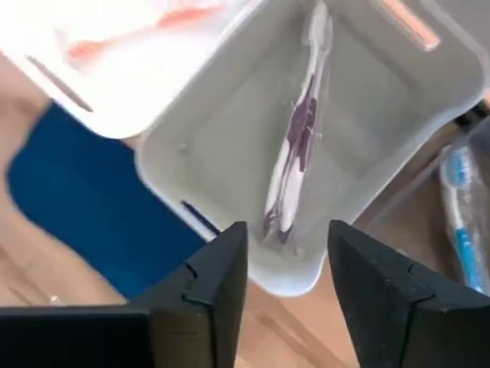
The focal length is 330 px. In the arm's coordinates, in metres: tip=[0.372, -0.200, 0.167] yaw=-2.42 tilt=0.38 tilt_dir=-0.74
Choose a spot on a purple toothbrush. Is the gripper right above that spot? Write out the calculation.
Purple toothbrush: pixel (295, 133)
Going straight down, the gripper lands at: (285, 207)
Error right in the image ≈ 0.008 m
Error up in the image ≈ 0.060 m
Image right, in the arm's axes = (cos(yaw), sin(yaw)) = (cos(-2.42), sin(-2.42)) = (-0.751, -0.661)
Image up, in the arm's axes = (-sin(yaw), cos(yaw)) = (0.661, -0.751)
Move = error right * image right + error up * image up = 0.008 * (-0.751, -0.661) + 0.060 * (0.661, -0.751) = (0.034, -0.050) m
New position = tip + move = (0.372, -0.200) + (0.034, -0.050) = (0.406, -0.250) m
Length of the move = sqrt(0.034^2 + (-0.050)^2) = 0.060 m
Lined up (within 0.02 m)? 0.060 >= 0.02, so no
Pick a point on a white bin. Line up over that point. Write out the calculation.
White bin: pixel (143, 61)
Going straight down, the gripper lands at: (285, 207)
Error right in the image ≈ -0.117 m
Error up in the image ≈ 0.118 m
Image right, in the arm's axes = (cos(yaw), sin(yaw)) = (cos(-2.42), sin(-2.42)) = (-0.751, -0.661)
Image up, in the arm's axes = (-sin(yaw), cos(yaw)) = (0.661, -0.751)
Move = error right * image right + error up * image up = -0.117 * (-0.751, -0.661) + 0.118 * (0.661, -0.751) = (0.166, -0.011) m
New position = tip + move = (0.372, -0.200) + (0.166, -0.011) = (0.538, -0.211) m
Length of the move = sqrt(0.166^2 + (-0.011)^2) = 0.166 m
Lined up already (within 0.02 m)? 0.166 >= 0.02, so no
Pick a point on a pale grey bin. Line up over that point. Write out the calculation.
Pale grey bin: pixel (378, 112)
Going straight down, the gripper lands at: (285, 207)
Error right in the image ≈ 0.075 m
Error up in the image ≈ 0.078 m
Image right, in the arm's axes = (cos(yaw), sin(yaw)) = (cos(-2.42), sin(-2.42)) = (-0.751, -0.661)
Image up, in the arm's axes = (-sin(yaw), cos(yaw)) = (0.661, -0.751)
Move = error right * image right + error up * image up = 0.075 * (-0.751, -0.661) + 0.078 * (0.661, -0.751) = (-0.005, -0.108) m
New position = tip + move = (0.372, -0.200) + (-0.005, -0.108) = (0.367, -0.308) m
Length of the move = sqrt((-0.005)^2 + (-0.108)^2) = 0.108 m
Lined up already (within 0.02 m)? 0.108 >= 0.02, so no
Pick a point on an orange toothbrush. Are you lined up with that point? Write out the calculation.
Orange toothbrush: pixel (180, 16)
Going straight down, the gripper lands at: (285, 207)
Error right in the image ≈ -0.086 m
Error up in the image ≈ 0.153 m
Image right, in the arm's axes = (cos(yaw), sin(yaw)) = (cos(-2.42), sin(-2.42)) = (-0.751, -0.661)
Image up, in the arm's axes = (-sin(yaw), cos(yaw)) = (0.661, -0.751)
Move = error right * image right + error up * image up = -0.086 * (-0.751, -0.661) + 0.153 * (0.661, -0.751) = (0.166, -0.058) m
New position = tip + move = (0.372, -0.200) + (0.166, -0.058) = (0.538, -0.258) m
Length of the move = sqrt(0.166^2 + (-0.058)^2) = 0.176 m
Lined up (within 0.02 m)? 0.176 >= 0.02, so no
